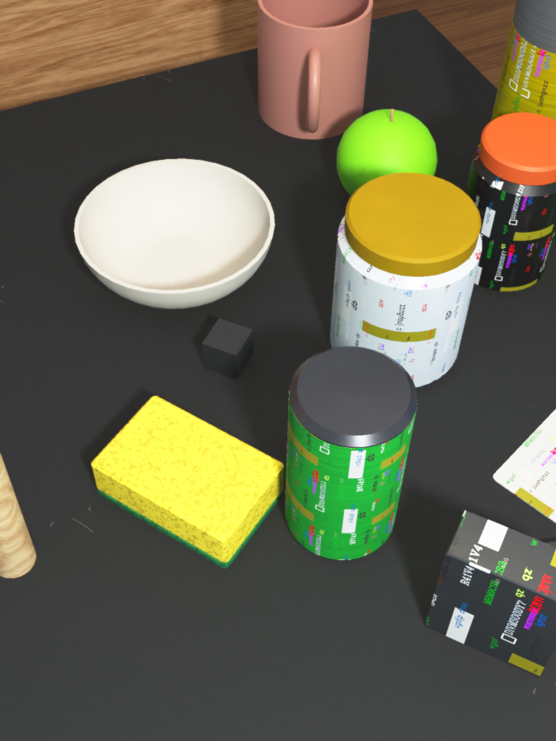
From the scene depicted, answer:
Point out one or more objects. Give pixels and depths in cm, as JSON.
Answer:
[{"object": "can", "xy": [347, 450], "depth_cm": 49.0}, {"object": "box", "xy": [498, 594], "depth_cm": 49.4}]

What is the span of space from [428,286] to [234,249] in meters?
0.199

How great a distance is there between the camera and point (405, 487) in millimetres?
613

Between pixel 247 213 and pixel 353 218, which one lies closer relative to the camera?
pixel 353 218

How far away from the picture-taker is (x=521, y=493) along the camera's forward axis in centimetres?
61.0

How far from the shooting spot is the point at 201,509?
56.2 cm

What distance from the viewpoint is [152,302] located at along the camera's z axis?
26.20 inches

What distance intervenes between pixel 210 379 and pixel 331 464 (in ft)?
0.603

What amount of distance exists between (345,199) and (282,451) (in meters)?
0.249

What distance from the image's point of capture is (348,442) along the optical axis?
0.488 metres

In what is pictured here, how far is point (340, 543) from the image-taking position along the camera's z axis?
560mm

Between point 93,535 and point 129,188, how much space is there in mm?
279

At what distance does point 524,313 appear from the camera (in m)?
0.708

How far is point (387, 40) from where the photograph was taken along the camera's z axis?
0.931 m

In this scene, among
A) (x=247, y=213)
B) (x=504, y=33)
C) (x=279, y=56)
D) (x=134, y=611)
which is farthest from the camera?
(x=504, y=33)

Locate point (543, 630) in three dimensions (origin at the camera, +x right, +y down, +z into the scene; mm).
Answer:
(134, 131, 499)

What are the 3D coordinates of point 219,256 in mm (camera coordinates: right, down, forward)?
(-43, -85, 736)

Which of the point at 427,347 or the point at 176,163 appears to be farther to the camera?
the point at 176,163
